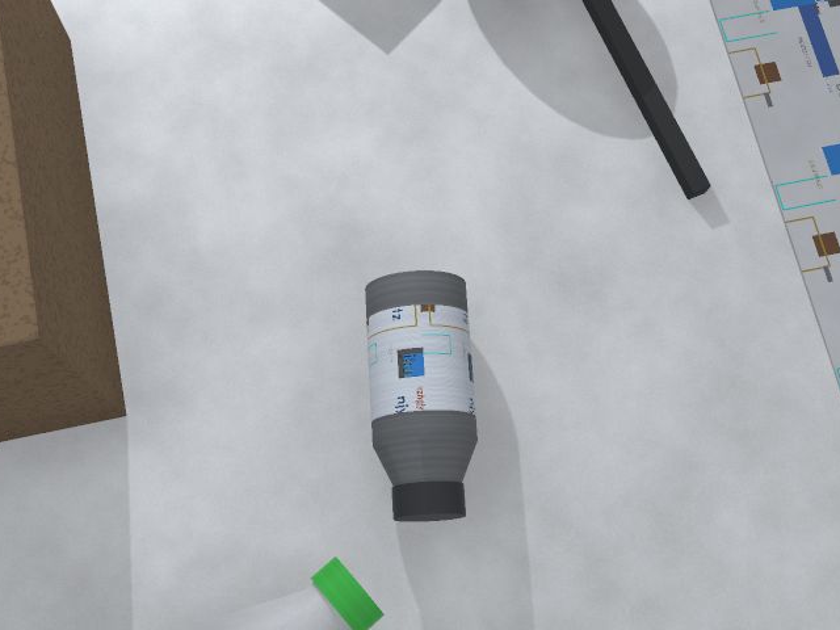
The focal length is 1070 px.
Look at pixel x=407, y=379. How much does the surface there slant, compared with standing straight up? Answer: Roughly 72°.
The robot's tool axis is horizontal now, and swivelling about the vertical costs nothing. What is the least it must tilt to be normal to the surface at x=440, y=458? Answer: Roughly 61°.
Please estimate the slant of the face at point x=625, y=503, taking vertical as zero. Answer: Roughly 90°.
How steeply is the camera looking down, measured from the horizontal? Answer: Roughly 73°.
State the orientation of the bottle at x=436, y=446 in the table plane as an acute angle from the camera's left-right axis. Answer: Roughly 87°.
